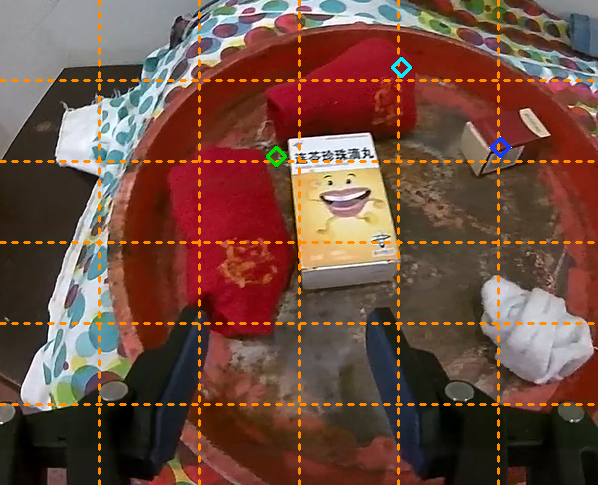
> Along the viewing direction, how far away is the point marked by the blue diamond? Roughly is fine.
~22 cm
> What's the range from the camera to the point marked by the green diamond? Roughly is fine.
~26 cm
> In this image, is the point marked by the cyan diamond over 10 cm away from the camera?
yes
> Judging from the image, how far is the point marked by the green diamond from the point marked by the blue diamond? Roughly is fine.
~15 cm
